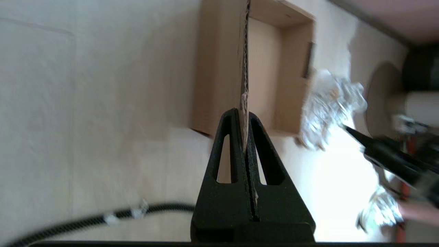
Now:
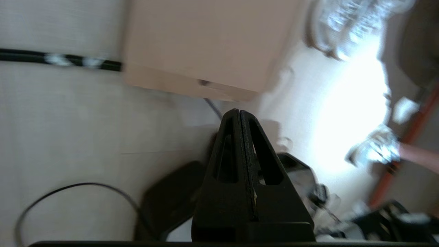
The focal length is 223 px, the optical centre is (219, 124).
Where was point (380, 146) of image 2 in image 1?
[381, 208]
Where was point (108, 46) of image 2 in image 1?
[147, 195]
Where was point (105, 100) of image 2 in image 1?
[145, 240]
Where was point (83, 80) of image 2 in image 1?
[128, 229]
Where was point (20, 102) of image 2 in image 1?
out of view
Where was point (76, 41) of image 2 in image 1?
[123, 199]
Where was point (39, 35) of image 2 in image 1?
[96, 203]
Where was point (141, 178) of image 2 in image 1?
out of view
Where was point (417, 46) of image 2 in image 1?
[380, 118]
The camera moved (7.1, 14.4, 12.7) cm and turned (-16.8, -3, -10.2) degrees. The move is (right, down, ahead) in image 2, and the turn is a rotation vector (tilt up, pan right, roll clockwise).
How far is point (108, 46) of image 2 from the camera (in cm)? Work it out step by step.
Match in image 1: (147, 195)
Lens distortion: small
With the camera's turn undone = (147, 195) rotated by (16.8, 3, 10.2) degrees = (157, 115)
Disparity in y = 115 - 46 = 69 px
Pixels from centre = 115 - 124 = -9 px
Depth = (focal length * move down - pixels from centre * move ahead) / disparity = (223 * 14.4 - (-9) * 12.7) / 69 = (3211.2 - (-114.3)) / 69 = 3325.5 / 69 = 48.2 cm
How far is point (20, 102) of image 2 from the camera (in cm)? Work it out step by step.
Match in image 1: out of view, so can't triangulate
Estimated depth ~ 44.6 cm
